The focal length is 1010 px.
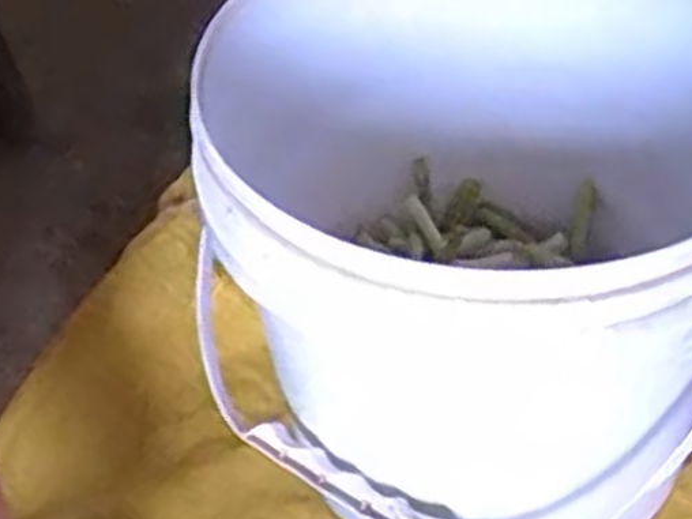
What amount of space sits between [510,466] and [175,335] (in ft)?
0.661

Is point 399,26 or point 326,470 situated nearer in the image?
point 326,470

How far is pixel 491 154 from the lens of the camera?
1.591 ft

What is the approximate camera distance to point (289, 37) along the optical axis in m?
0.436

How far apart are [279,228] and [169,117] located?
36.0 centimetres

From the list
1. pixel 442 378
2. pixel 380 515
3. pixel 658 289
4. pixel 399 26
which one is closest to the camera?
pixel 658 289

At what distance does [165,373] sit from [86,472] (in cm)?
5.9

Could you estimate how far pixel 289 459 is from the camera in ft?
1.301

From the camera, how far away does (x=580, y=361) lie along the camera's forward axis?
31.4 cm

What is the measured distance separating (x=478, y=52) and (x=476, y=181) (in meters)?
0.070

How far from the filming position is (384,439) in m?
0.364

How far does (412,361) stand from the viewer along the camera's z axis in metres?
0.320

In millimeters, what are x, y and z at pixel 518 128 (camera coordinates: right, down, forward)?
(81, -61, 474)

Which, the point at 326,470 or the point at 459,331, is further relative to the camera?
the point at 326,470

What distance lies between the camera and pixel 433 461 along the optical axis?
366 mm

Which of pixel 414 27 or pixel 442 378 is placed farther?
pixel 414 27

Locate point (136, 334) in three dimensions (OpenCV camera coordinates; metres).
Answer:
(-0.101, 0.037, 0.505)

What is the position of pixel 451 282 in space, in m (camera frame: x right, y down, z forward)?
(0.030, 0.007, 0.283)

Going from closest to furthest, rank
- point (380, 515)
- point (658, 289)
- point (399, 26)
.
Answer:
1. point (658, 289)
2. point (380, 515)
3. point (399, 26)

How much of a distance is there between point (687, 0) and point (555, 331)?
0.565 feet

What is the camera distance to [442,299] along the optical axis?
29.0cm

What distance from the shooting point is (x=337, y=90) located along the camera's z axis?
46.0 cm

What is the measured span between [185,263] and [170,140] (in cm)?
14.4
